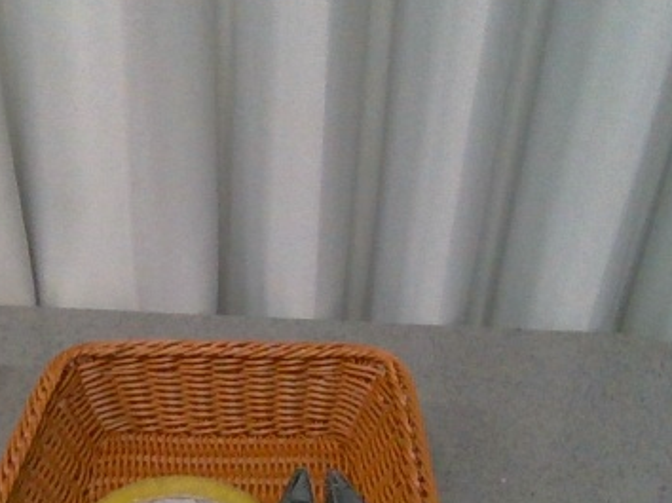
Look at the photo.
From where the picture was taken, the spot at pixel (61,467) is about 44 cm away.
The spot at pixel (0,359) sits 60 cm from the camera.
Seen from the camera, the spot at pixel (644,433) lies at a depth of 58 cm.
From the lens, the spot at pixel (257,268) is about 69 cm away.
